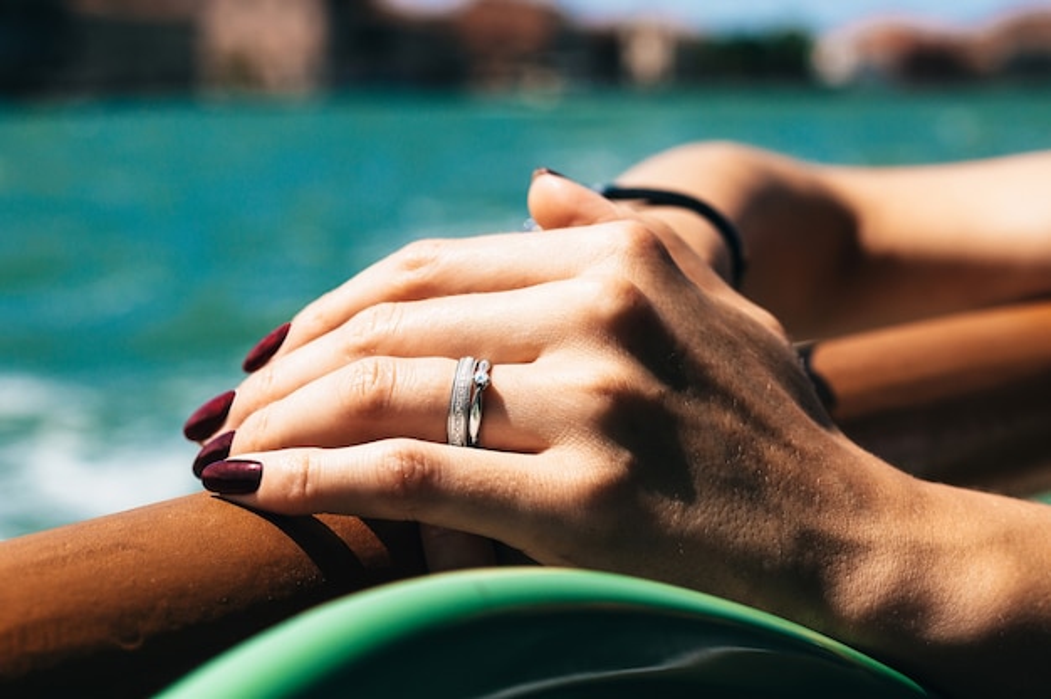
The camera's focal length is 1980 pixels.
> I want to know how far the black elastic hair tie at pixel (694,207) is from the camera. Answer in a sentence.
The z-distance from the camera to the black elastic hair tie at pixel (694,207) is 61.8 cm.
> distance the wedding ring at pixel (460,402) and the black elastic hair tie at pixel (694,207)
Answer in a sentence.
The vector from the wedding ring at pixel (460,402) to the black elastic hair tie at pixel (694,207) has a length of 20.7 cm.
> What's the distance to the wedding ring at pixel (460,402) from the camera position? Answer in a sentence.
In this image, the depth of the wedding ring at pixel (460,402) is roughly 43.0 cm.
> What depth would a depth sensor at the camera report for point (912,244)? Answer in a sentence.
The scene depth at point (912,244) is 77.2 cm.
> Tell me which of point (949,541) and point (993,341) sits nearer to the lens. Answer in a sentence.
Comparing point (949,541) with point (993,341), the nearer to the camera is point (949,541).
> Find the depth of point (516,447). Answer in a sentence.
The z-distance from the camera to point (516,447) is 43.4 cm.
